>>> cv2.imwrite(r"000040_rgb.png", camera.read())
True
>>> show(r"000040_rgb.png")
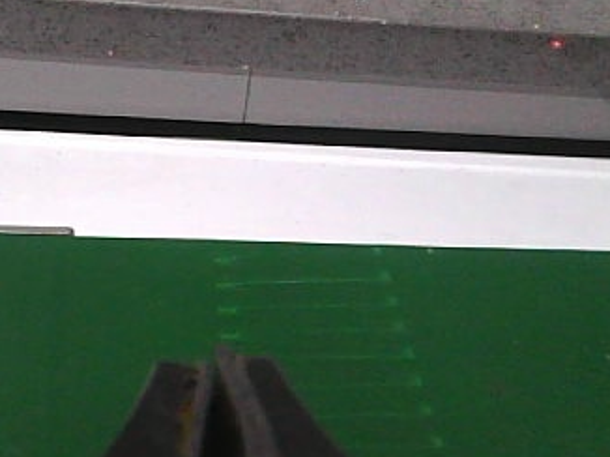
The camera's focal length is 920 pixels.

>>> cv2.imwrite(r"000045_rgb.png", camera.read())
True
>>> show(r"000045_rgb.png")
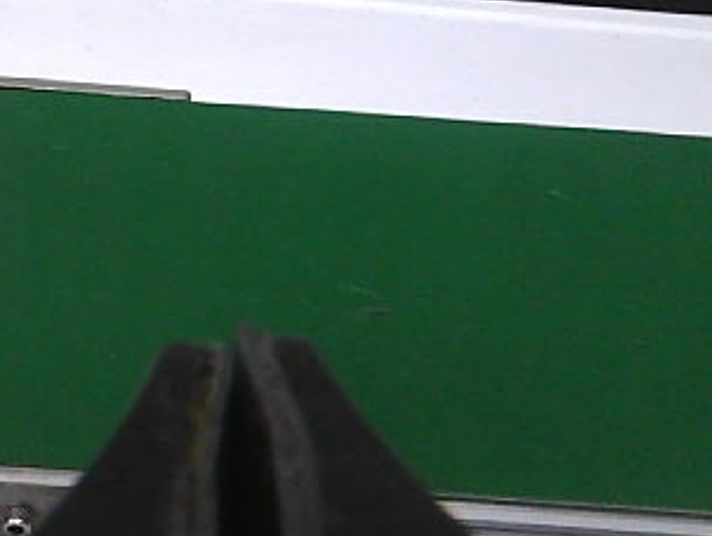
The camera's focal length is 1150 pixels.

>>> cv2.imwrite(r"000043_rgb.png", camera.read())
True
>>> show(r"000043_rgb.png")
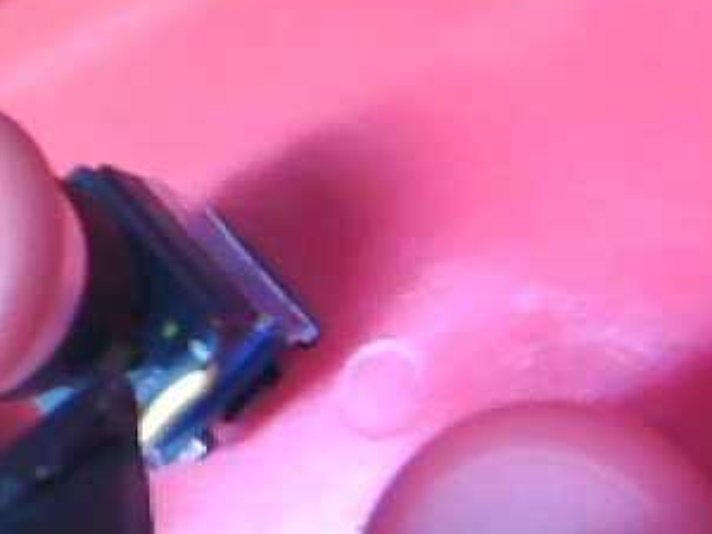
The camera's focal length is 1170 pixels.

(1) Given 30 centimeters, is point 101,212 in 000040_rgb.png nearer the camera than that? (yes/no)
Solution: No.
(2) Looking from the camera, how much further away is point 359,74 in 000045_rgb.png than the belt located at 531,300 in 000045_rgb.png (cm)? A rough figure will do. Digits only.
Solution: 17
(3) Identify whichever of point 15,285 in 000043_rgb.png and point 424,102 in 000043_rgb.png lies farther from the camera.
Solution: point 424,102 in 000043_rgb.png
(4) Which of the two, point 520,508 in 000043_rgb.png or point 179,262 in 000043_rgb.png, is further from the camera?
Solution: point 179,262 in 000043_rgb.png
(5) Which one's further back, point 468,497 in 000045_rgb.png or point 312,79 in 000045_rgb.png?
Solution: point 312,79 in 000045_rgb.png
